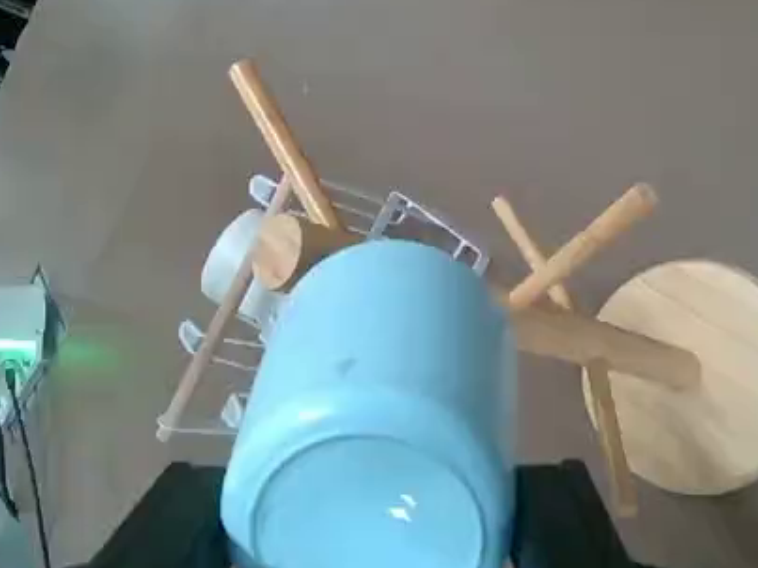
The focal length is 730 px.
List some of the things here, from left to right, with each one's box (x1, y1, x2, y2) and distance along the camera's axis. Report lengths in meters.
- white dish rack: [169, 175, 489, 436]; 0.679 m
- white cup: [201, 209, 284, 337]; 0.570 m

